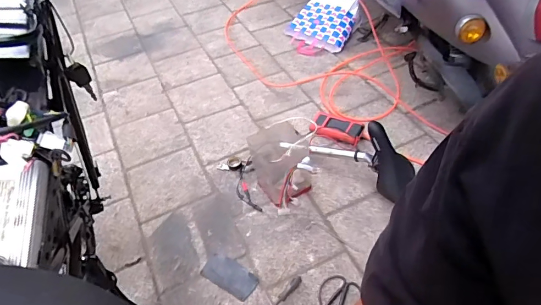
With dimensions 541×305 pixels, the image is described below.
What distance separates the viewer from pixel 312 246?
109.0 cm

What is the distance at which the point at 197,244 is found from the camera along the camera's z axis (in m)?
1.126

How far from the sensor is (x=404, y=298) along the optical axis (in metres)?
0.336

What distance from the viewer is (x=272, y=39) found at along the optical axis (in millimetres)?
1881

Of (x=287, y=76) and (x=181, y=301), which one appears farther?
(x=287, y=76)

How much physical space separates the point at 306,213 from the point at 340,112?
0.494m

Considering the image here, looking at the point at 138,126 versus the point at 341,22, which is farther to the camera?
the point at 341,22

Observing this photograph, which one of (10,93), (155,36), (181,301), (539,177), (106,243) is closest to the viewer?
(539,177)

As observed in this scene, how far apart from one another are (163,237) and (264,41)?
3.644 ft

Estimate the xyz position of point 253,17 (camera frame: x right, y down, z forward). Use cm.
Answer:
(-8.7, -71.1, 204.5)

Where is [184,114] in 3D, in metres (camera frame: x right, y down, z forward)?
(-0.344, -0.153, 1.561)

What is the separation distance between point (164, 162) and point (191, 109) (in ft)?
0.993

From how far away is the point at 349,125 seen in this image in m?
1.358

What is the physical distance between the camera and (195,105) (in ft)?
5.194

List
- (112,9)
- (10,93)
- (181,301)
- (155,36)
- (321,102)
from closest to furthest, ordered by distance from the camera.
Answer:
(10,93) → (181,301) → (321,102) → (155,36) → (112,9)

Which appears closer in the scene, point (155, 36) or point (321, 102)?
point (321, 102)

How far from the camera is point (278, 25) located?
1.977 meters

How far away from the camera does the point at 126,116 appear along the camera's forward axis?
1582 millimetres

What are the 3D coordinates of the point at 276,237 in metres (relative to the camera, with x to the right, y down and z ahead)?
(0.019, 0.249, 1.125)

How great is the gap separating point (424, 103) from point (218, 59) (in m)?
0.927

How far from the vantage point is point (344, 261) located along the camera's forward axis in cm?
104.7

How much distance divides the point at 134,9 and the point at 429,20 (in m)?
1.682

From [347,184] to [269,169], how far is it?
0.257 m
